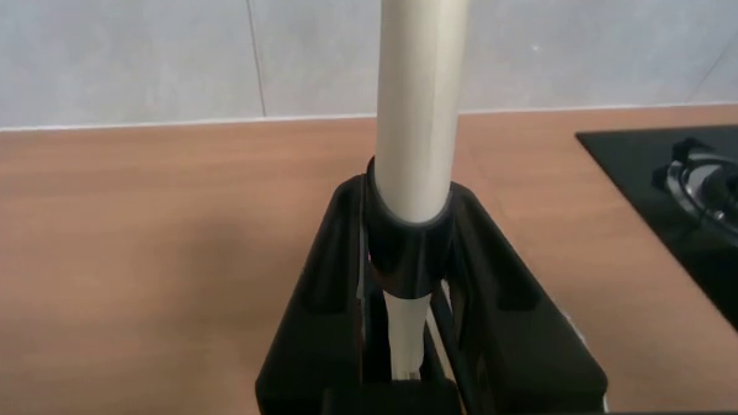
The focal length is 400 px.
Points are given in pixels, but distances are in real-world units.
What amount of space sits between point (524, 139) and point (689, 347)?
366mm

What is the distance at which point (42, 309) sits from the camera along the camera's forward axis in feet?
1.308

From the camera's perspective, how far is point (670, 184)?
1.984 feet

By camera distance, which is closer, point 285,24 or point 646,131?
point 285,24

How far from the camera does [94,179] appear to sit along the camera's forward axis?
0.519 m

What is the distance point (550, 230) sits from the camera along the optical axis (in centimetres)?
53.3

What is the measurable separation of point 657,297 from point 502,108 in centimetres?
40.0

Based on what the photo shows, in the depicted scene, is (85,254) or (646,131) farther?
(646,131)

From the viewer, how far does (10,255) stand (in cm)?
43.5

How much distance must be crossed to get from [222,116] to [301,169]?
0.636 ft

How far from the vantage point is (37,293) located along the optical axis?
409 mm

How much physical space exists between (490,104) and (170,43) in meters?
0.524

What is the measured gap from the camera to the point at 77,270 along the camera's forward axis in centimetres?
43.0

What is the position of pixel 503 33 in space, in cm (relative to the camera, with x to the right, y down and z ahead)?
(21.2, -27.4, 63.0)

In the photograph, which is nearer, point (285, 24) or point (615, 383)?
point (615, 383)

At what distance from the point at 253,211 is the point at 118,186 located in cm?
17.6

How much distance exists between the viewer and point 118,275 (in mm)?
430

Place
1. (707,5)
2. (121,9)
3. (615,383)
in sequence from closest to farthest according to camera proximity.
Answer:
(615,383), (121,9), (707,5)

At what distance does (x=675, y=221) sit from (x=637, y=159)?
0.136 m

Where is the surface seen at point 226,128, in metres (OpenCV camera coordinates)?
(-0.215, -0.119, 0.609)

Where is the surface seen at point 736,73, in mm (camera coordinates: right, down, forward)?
(721, -263, 773)

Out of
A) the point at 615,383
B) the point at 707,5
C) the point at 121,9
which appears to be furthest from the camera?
the point at 707,5

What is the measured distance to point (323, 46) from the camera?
1.973 feet
